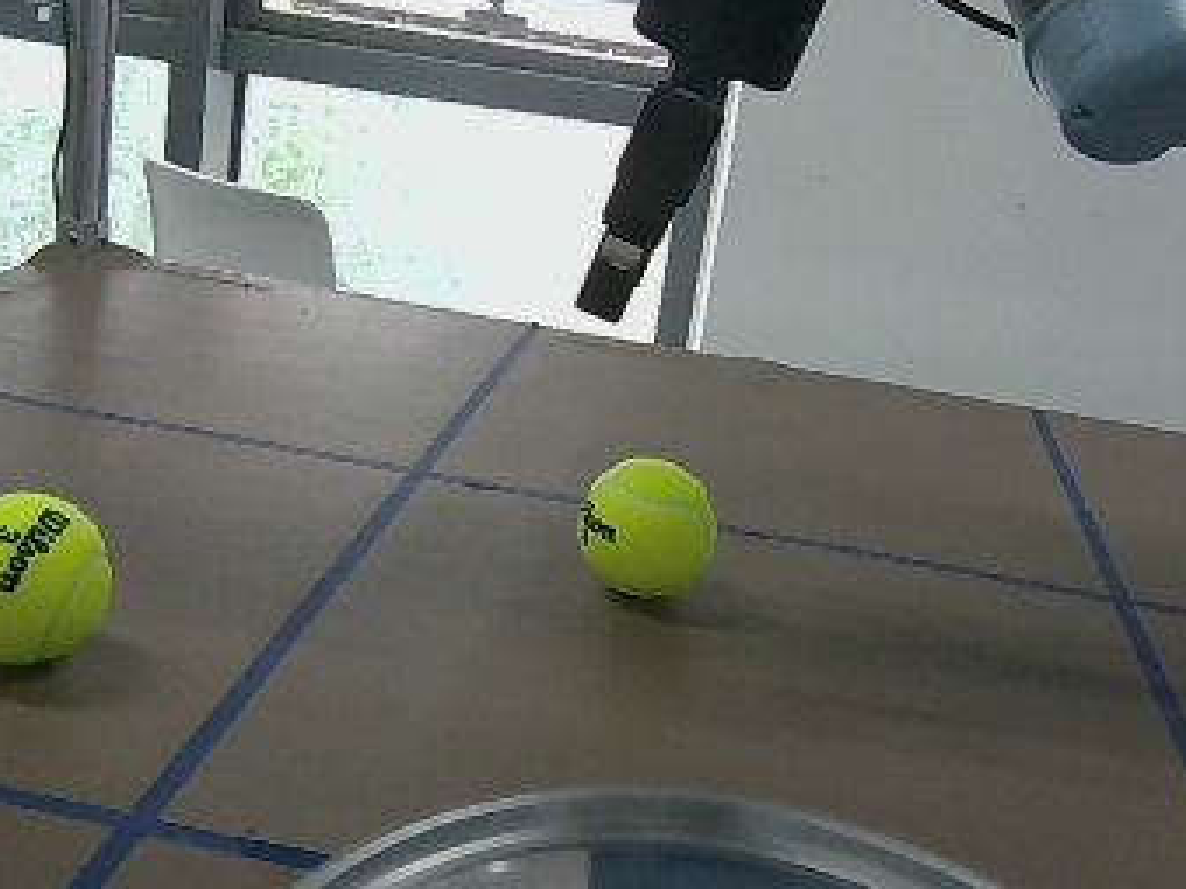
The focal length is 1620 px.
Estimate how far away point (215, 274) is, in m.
1.316
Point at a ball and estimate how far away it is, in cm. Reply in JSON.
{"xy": [15, 572], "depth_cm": 62.3}
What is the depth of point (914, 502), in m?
1.005
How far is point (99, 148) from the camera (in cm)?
131.0
